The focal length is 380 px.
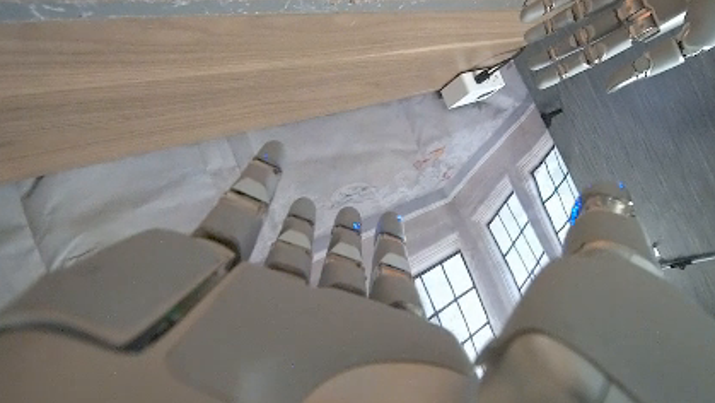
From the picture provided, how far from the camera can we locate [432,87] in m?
0.803

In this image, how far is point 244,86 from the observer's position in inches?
18.05

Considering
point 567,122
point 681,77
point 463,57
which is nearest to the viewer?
point 463,57

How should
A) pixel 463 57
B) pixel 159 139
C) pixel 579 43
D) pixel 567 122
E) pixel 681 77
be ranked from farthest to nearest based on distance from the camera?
pixel 567 122 → pixel 681 77 → pixel 463 57 → pixel 159 139 → pixel 579 43

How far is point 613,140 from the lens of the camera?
1.688 meters

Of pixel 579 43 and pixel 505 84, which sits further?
pixel 505 84

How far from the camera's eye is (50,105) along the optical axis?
1.132ft

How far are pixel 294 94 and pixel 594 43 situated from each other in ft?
1.205

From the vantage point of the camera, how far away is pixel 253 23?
0.356 metres

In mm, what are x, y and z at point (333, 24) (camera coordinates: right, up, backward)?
(-25, 177, -414)

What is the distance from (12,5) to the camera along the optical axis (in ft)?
0.814

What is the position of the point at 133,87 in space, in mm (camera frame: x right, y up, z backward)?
(-209, 99, -373)

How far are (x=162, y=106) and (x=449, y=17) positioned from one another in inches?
14.84

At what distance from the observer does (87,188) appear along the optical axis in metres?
0.472

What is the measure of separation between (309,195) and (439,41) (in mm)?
300

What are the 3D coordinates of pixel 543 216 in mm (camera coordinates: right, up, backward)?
(465, -33, -913)

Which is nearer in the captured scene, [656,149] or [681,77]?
[681,77]

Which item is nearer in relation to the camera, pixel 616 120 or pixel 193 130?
pixel 193 130

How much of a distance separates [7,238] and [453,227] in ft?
2.065

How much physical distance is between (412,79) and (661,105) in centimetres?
144.2

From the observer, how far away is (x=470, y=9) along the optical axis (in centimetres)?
52.6

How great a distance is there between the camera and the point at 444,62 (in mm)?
682

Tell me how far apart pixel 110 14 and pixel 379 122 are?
49.8 cm
